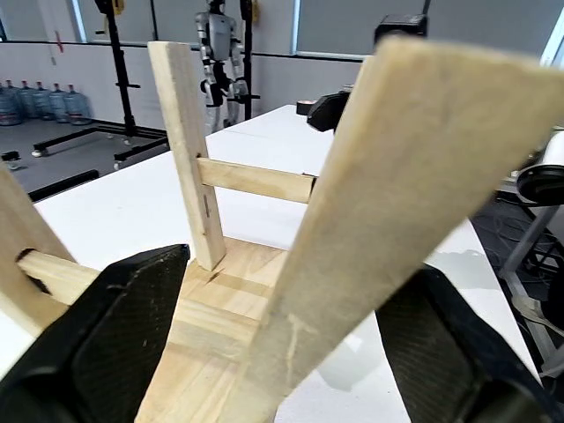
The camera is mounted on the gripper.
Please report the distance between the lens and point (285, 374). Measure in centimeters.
roughly 8.8 centimeters

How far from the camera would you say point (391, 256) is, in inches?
roughly 2.5 inches

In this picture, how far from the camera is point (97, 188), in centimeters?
roughly 50.2 centimeters

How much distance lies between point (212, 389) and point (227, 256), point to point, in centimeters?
roughly 15.3 centimeters

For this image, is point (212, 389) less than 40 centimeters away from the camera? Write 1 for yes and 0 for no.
1

